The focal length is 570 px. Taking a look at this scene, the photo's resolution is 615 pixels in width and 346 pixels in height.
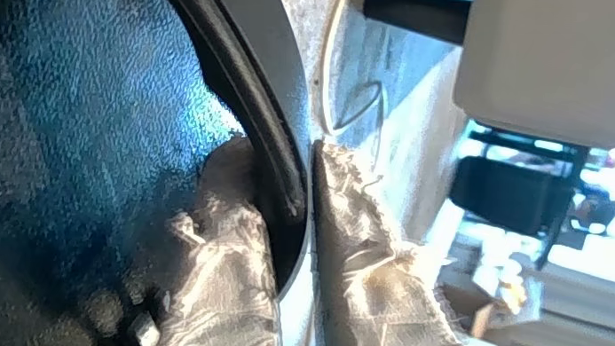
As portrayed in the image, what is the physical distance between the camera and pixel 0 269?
0.855ft

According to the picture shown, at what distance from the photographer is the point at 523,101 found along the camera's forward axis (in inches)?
23.00

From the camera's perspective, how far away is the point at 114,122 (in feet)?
1.032

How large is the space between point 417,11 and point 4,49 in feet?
1.533

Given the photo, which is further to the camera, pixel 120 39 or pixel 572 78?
pixel 572 78

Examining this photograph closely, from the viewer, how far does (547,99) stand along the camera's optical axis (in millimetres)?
576

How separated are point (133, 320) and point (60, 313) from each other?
7.7 cm

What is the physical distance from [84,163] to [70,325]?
10.0 cm

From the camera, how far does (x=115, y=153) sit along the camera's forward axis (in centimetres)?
32.2

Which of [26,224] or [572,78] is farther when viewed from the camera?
[572,78]

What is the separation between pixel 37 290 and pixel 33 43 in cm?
13.0

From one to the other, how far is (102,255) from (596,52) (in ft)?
1.543

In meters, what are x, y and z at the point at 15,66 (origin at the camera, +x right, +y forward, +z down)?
(-0.132, 0.242, -0.048)

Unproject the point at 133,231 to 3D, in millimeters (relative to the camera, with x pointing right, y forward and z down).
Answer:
(-114, 356, 38)

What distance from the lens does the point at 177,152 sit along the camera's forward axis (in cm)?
38.2

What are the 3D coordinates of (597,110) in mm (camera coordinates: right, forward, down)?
(267, 565, -58)

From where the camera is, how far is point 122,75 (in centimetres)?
31.2

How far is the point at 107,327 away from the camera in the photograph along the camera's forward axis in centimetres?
35.7

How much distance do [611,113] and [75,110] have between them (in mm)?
487

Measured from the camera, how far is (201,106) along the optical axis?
0.395 m
